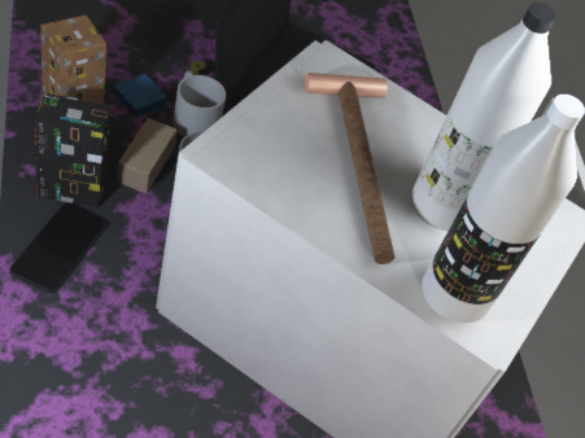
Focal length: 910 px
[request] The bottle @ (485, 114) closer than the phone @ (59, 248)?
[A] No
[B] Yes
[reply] [B] Yes
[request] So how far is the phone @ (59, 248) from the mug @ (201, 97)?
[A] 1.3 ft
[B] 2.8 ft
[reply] [A] 1.3 ft
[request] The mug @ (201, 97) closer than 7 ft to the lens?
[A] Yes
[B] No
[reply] [A] Yes
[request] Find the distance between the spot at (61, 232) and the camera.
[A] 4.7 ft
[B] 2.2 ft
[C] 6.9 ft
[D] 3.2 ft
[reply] [A] 4.7 ft
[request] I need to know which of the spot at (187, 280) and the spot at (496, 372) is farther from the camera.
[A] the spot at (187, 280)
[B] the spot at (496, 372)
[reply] [A] the spot at (187, 280)
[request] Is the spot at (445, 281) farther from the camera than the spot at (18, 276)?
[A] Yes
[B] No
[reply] [B] No
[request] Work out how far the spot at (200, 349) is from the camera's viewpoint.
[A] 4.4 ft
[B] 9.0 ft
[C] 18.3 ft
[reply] [A] 4.4 ft
